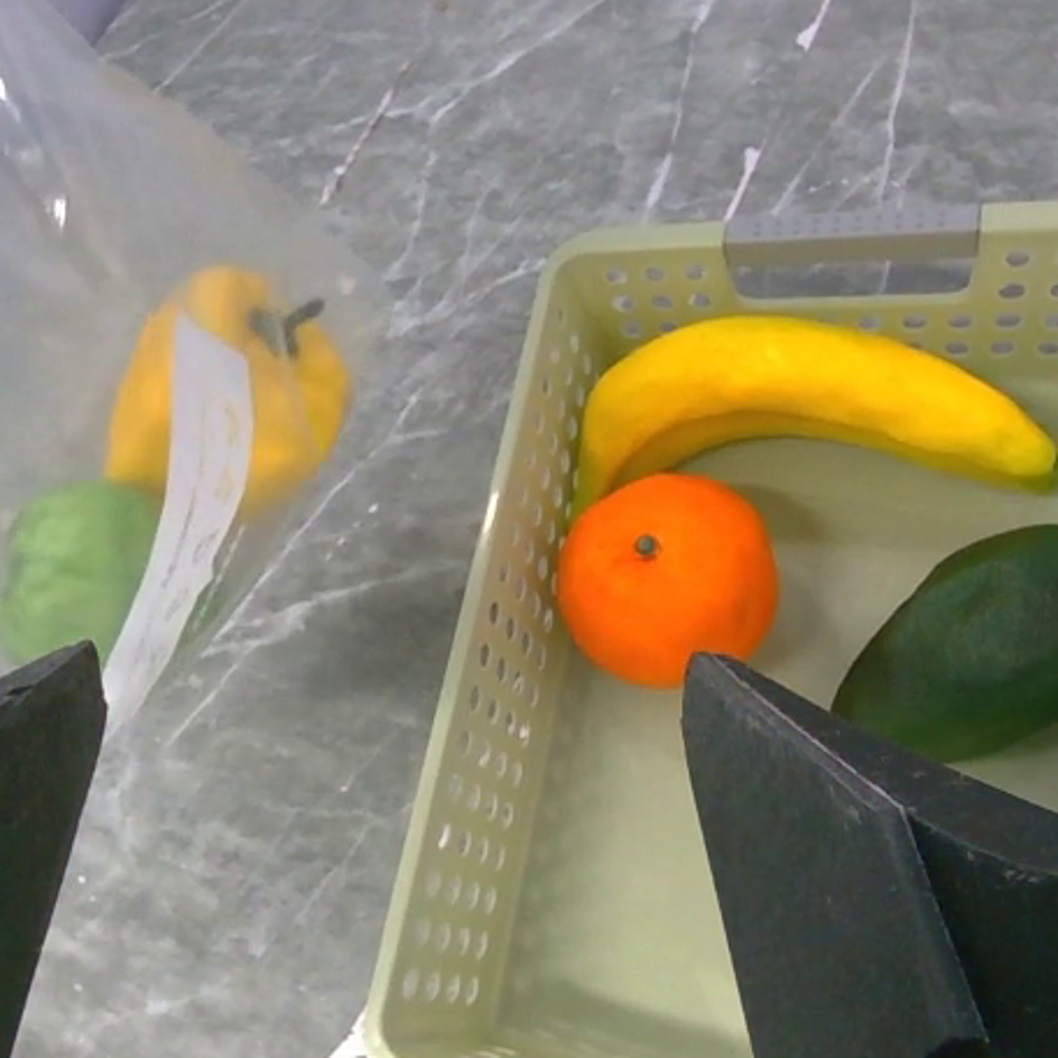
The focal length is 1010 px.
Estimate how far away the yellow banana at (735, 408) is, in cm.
32.6
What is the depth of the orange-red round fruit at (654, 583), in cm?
33.0
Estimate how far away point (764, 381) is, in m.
0.339
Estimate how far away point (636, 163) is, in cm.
48.6
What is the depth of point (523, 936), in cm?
36.1
